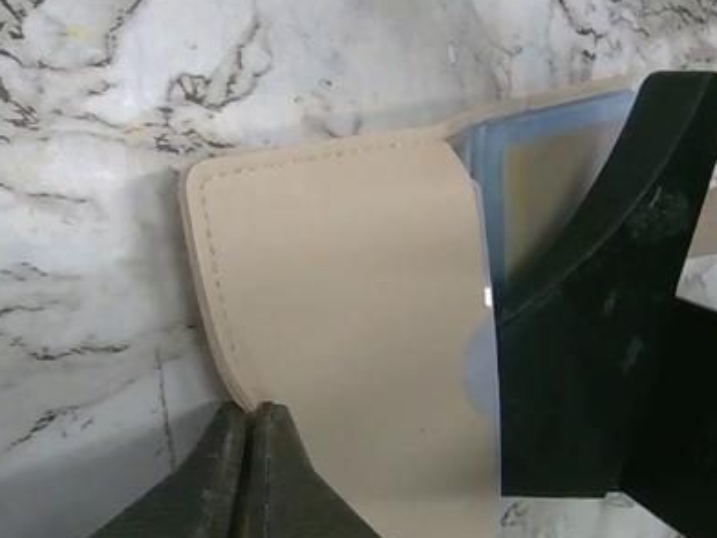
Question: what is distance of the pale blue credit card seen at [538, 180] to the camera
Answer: 19.8 cm

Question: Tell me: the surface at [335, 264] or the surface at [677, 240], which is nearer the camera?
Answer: the surface at [335, 264]

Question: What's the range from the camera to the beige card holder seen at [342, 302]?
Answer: 15.5 cm

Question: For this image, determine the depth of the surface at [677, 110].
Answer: 18.4 cm

